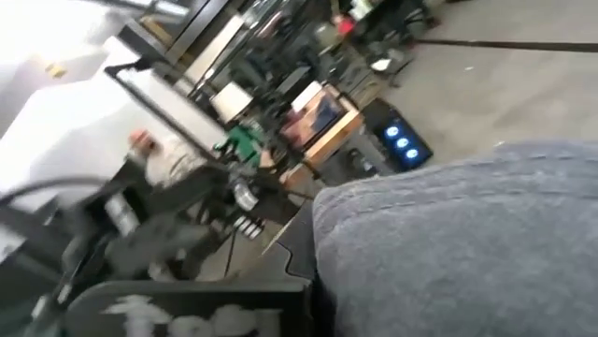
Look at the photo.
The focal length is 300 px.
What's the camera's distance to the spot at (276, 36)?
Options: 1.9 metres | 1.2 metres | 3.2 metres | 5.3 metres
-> 3.2 metres
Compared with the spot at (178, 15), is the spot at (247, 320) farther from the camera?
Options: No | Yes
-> No
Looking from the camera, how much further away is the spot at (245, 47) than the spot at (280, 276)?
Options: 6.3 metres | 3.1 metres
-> 3.1 metres
